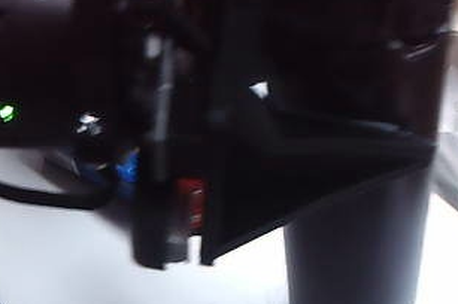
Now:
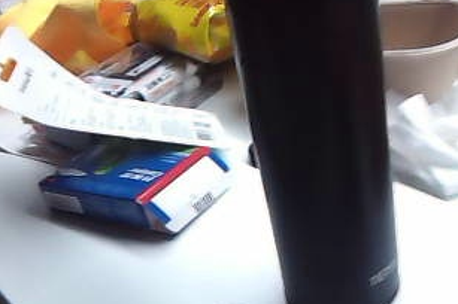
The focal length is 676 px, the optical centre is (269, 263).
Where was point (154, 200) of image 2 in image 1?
hidden
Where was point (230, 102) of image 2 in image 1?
hidden
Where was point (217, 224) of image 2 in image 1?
hidden
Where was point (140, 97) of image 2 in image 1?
hidden
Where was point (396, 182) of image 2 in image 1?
[438, 197]
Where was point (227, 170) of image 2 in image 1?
hidden
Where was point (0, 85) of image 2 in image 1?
out of view
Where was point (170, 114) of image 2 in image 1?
hidden
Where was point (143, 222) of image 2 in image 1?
hidden
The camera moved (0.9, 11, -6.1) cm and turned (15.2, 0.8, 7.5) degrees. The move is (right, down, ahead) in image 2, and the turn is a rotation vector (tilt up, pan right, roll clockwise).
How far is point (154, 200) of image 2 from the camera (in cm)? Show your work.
In image 1: hidden, so can't triangulate
Depth ~ 44.4 cm
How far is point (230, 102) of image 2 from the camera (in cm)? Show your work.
In image 1: hidden, so can't triangulate
Depth ~ 61.2 cm
